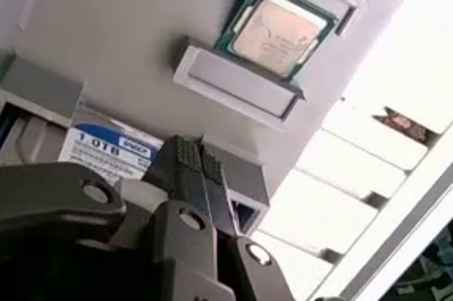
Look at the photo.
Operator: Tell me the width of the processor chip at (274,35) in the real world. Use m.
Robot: My estimate is 0.036 metres.
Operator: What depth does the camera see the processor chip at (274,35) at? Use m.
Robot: About 0.263 metres.
